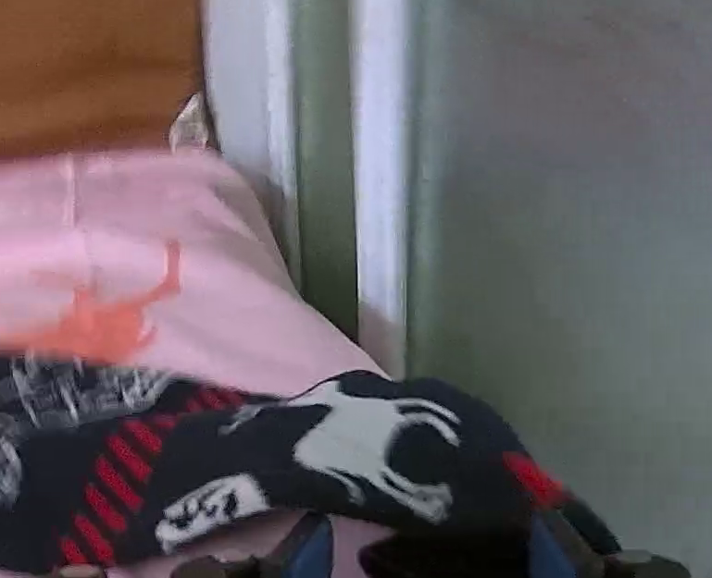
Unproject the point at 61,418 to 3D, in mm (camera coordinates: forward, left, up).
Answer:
(236, 110, -45)

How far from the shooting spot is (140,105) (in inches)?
25.30

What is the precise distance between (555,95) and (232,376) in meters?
0.201

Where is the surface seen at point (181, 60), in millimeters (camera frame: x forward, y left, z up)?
(652, 176, 231)

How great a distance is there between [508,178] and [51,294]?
24.6cm

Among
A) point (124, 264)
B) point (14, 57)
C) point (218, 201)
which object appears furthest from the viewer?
point (14, 57)

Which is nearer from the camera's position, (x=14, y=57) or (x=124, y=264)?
(x=124, y=264)

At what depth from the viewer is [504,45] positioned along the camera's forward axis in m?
0.338

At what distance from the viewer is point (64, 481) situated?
207mm

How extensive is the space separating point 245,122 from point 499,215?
379 mm

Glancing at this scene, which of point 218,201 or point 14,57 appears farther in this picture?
point 14,57

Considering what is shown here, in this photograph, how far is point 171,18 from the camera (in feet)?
2.065

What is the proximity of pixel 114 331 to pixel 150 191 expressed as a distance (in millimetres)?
182

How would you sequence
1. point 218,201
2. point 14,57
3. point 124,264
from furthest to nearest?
point 14,57
point 218,201
point 124,264

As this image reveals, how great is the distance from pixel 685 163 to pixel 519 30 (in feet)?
0.366

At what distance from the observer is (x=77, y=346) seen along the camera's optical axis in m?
0.287

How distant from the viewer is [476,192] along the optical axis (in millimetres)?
379

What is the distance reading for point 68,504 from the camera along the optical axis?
199mm

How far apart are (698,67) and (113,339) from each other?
277 mm

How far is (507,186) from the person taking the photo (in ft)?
1.179

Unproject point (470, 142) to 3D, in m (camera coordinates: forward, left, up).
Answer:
(0.374, -0.062, 0.082)

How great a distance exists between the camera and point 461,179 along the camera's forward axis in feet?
1.266
